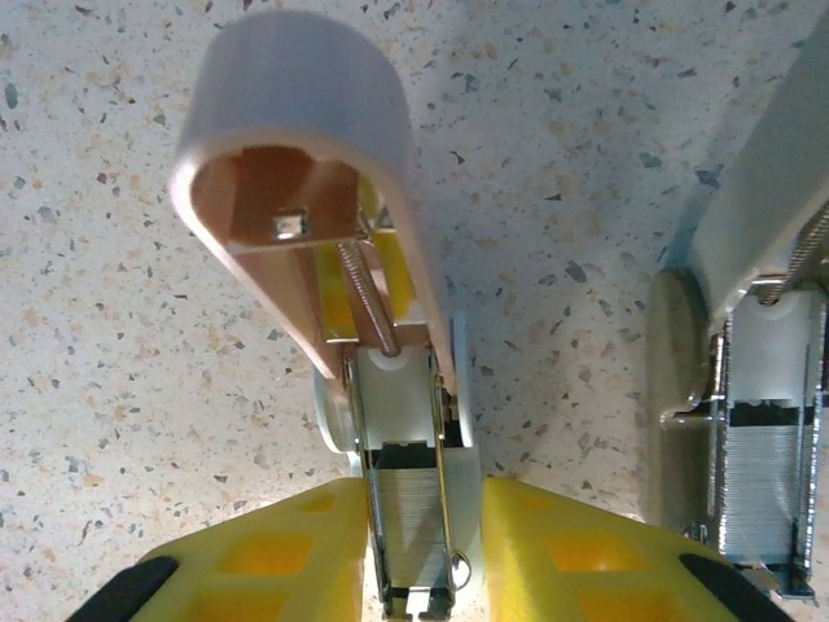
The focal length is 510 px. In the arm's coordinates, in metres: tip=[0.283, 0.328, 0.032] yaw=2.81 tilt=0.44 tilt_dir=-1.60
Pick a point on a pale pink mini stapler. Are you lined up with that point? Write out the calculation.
Pale pink mini stapler: at (298, 117)
Where the gripper would land: (423, 504)
Gap right in the picture ≈ -0.003 m
Gap up in the picture ≈ 0.053 m
Picture right, in the arm's axes = (cos(yaw), sin(yaw)) = (cos(2.81), sin(2.81)) = (-0.946, 0.326)
Picture up, in the arm's axes = (-sin(yaw), cos(yaw)) = (-0.326, -0.946)
Move = gap right · picture right + gap up · picture up = -0.003 · (-0.946, 0.326) + 0.053 · (-0.326, -0.946) = (-0.014, -0.051) m
New position = tip + move = (0.283, 0.328) + (-0.014, -0.051) = (0.269, 0.277) m
Length of the move = √((-0.014)² + (-0.051)²) = 0.053 m
Lined up (within 0.02 m)? 0.053 ≥ 0.02, so no
